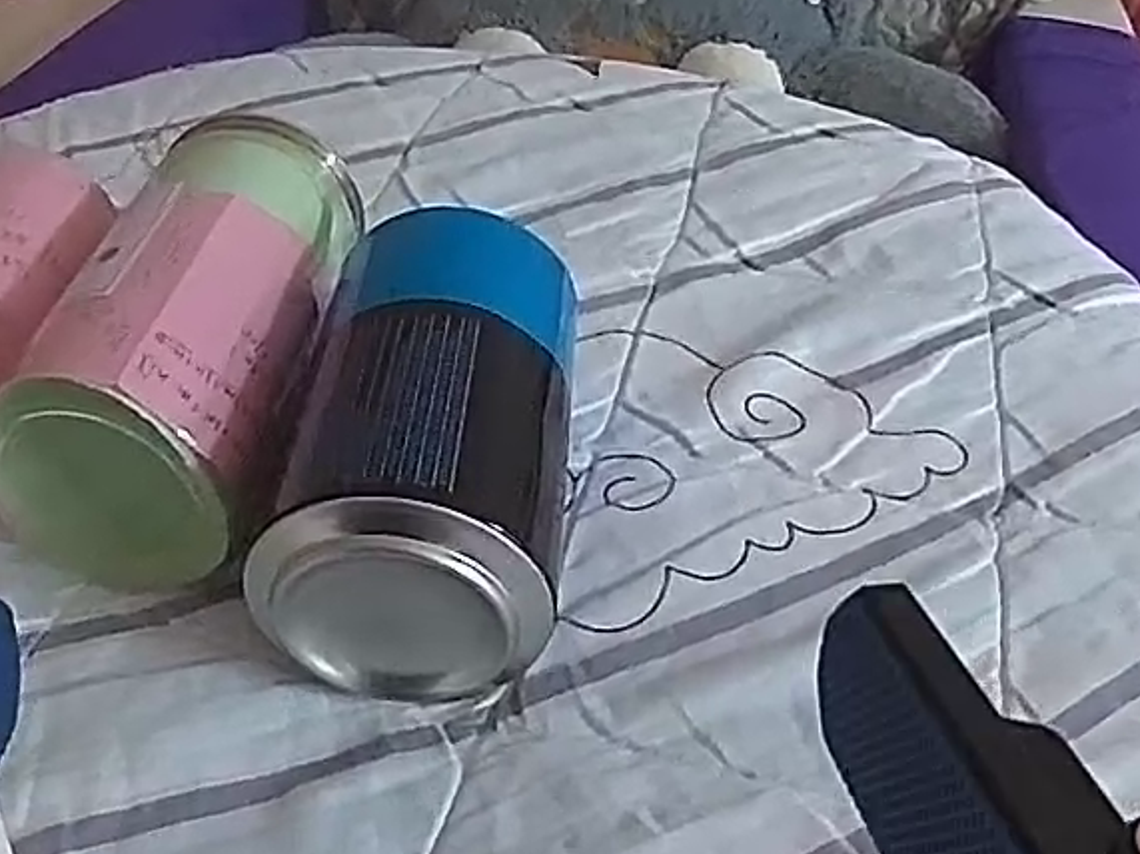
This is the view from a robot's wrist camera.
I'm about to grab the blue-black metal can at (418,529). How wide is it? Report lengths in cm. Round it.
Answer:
About 6cm.
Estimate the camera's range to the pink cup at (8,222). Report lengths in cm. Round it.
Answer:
The pink cup at (8,222) sits about 35cm away.
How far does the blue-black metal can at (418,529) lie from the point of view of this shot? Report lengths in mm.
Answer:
233mm or so.
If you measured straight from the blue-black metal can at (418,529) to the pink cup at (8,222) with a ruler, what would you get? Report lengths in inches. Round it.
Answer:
Close to 7in.
